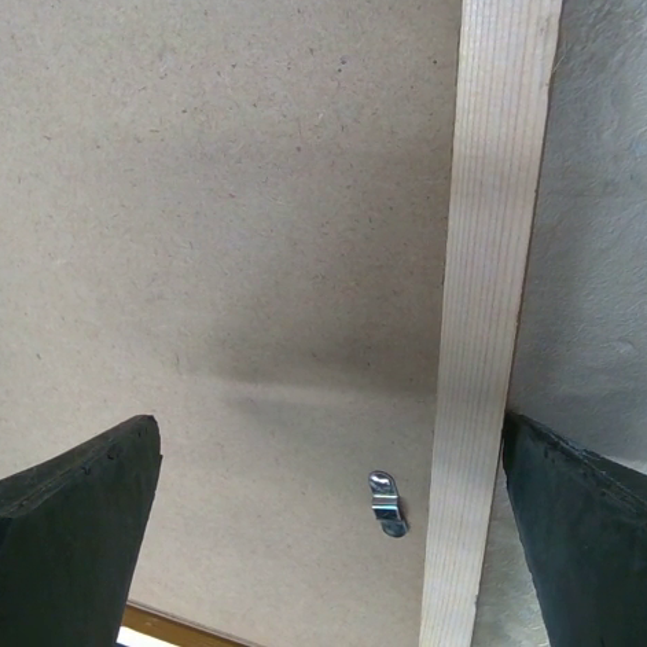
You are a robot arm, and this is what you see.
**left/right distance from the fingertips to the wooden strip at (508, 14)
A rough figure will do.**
Right by 3 centimetres.

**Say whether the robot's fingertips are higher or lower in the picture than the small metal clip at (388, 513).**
Higher.

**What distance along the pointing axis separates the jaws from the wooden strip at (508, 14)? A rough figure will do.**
2 centimetres.

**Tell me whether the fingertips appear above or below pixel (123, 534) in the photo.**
Above.

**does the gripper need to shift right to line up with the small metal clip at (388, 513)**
Yes.

